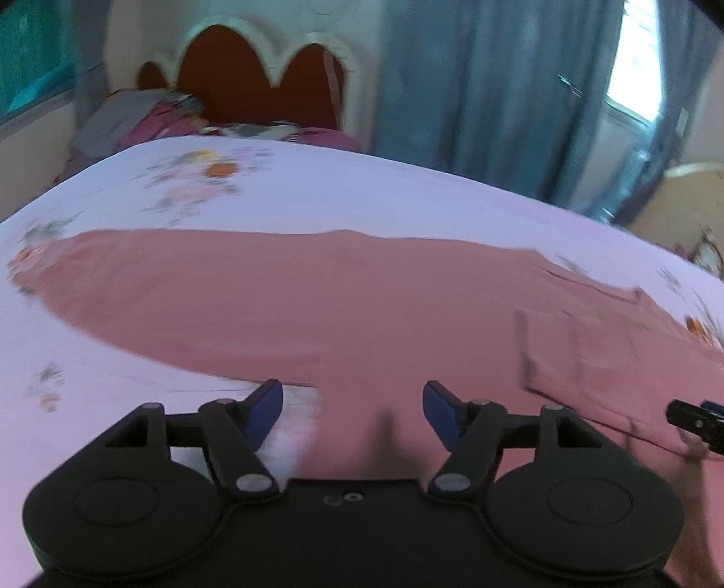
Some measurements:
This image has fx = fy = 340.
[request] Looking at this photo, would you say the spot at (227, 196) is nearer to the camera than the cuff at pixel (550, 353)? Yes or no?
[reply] no
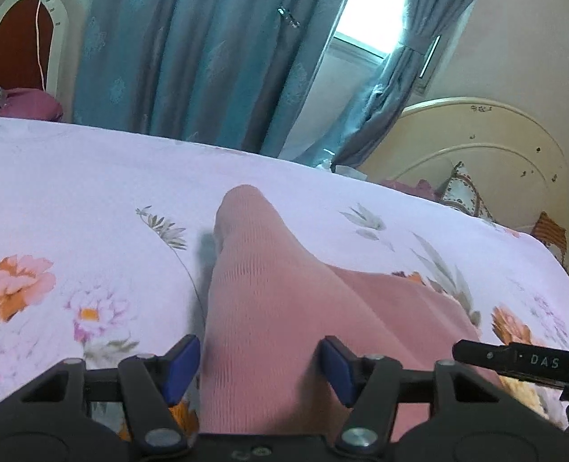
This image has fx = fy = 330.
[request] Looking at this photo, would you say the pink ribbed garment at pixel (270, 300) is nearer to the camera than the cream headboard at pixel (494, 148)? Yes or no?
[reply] yes
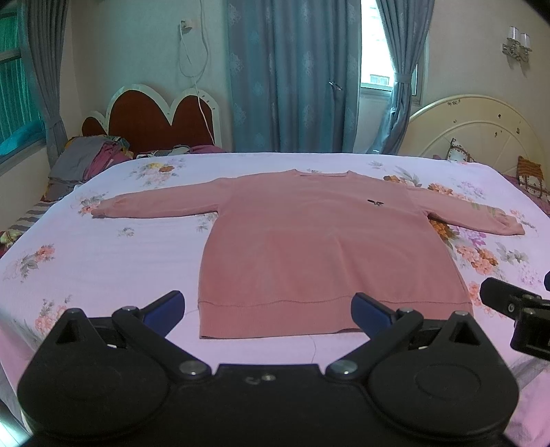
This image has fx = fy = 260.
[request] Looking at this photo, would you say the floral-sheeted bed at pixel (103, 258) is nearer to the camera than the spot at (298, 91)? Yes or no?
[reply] yes
